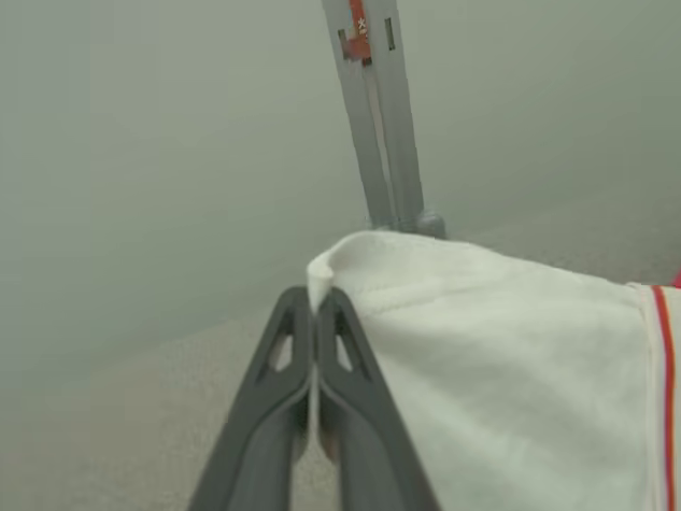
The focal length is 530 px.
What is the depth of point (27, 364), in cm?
72.1
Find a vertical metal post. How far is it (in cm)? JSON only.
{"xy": [373, 69], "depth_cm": 63.3}
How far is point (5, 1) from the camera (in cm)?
52.0
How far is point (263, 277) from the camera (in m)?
0.737
